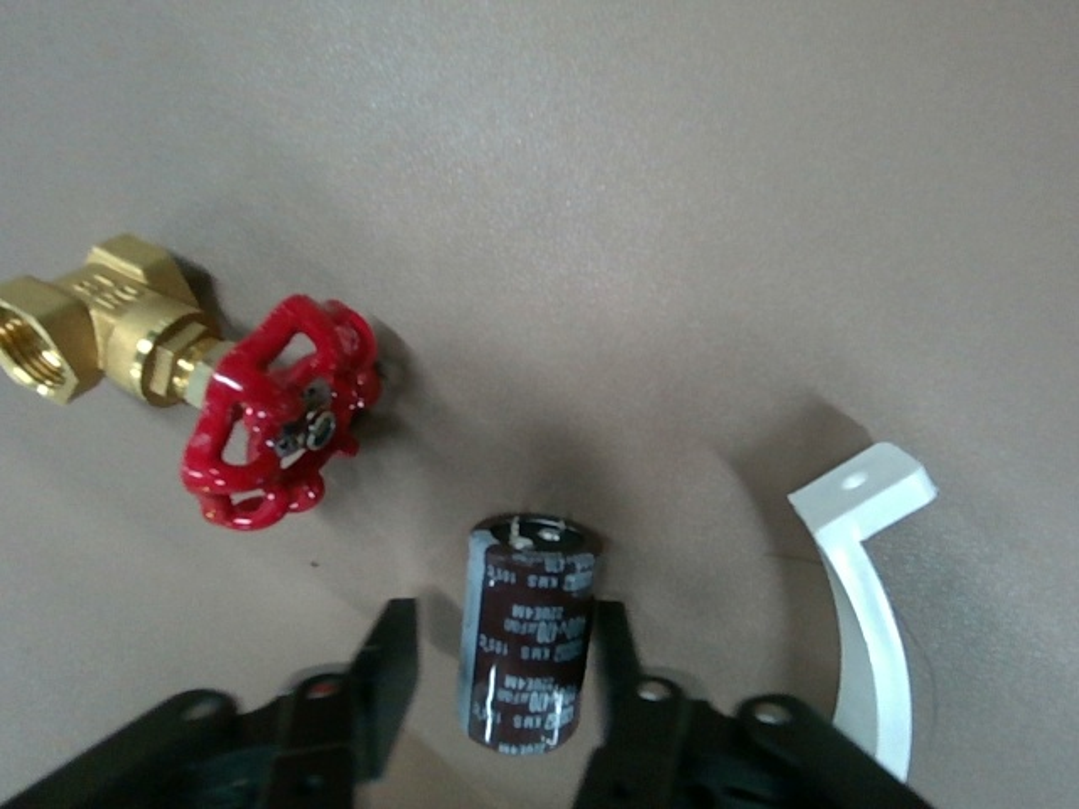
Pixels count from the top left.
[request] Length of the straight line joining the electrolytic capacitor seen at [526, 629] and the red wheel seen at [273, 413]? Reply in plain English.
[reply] It's about 6.7 centimeters.
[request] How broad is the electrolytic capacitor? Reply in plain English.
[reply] About 2.8 centimeters, judging by the image.
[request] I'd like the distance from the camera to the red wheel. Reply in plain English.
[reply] It's 11.4 centimeters away.
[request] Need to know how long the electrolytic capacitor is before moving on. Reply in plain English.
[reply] 5.2 centimeters, roughly.
